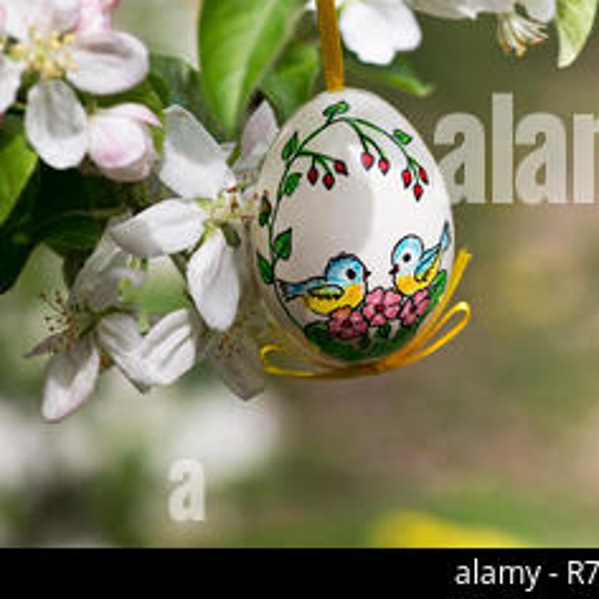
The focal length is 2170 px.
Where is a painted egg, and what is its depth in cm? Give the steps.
Pixel: (351, 229)
Edges: (346, 90), (354, 364)
Apparent size = √((354 - 346)² + (364 - 90)²) = 274 px
True size ≈ 6.0 cm
Depth = focal length × true size / apparent size = 2170 × 6.0 / 274 = 47.5 cm
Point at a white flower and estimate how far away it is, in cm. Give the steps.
Pixel: (201, 211)
Edges: (204, 128), (204, 321)
Apparent size = 321 - 128 = 193 px
True size ≈ 4.1 cm
Depth = focal length × true size / apparent size = 2170 × 4.1 / 193 = 46.1 cm
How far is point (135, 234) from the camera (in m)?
0.45
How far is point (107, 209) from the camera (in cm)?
46.5
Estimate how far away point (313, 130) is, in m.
0.47
